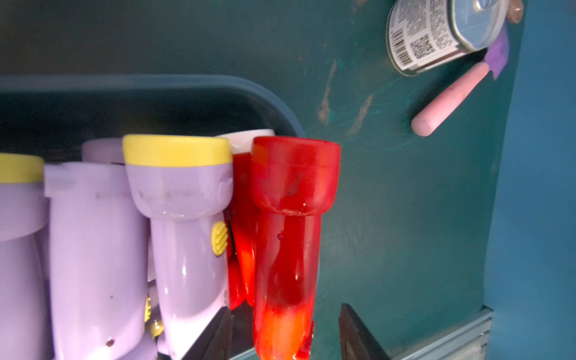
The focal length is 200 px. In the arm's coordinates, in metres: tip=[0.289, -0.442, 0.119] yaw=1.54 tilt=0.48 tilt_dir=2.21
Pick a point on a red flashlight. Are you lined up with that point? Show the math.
Red flashlight: at (286, 233)
Spot straight below the gripper: (279, 294)
Offset right in the picture: about 0.004 m
Offset up in the picture: about 0.029 m
Picture right, in the arm's axes = (cos(yaw), sin(yaw)) = (cos(1.54), sin(1.54)) = (0.031, 1.000)
Picture up, in the arm's axes = (-sin(yaw), cos(yaw)) = (-1.000, 0.031)
Move = offset right * picture right + offset up * picture up = 0.004 * (0.031, 1.000) + 0.029 * (-1.000, 0.031) = (-0.029, 0.005) m
Target = tip + move = (0.289, -0.442) + (-0.029, 0.005) = (0.260, -0.437) m
Length of the move = sqrt((-0.029)^2 + 0.005^2) = 0.029 m
Lined up (within 0.02 m)? 0.029 >= 0.02, so no
